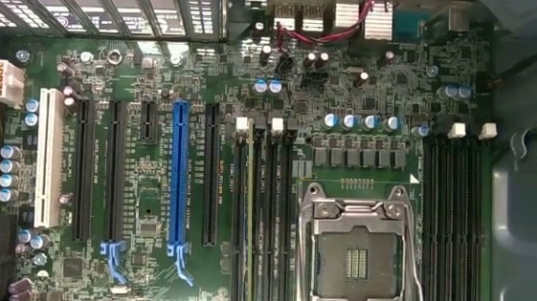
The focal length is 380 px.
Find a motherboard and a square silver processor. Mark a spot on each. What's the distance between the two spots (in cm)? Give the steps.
Motherboard: pixel (185, 181), depth ≈ 24.5 cm
Square silver processor: pixel (357, 268), depth ≈ 24.7 cm
Gap in the image plane ≈ 12.7 cm
Depth gap = 24.7 - 24.5 = 0.2 cm
Distance = √(gap in the image plane² + depth gap²) = √(12.7² + 0.2²) = 12.7 cm
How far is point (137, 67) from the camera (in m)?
0.25
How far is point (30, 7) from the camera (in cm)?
21.2
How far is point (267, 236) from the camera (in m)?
0.25
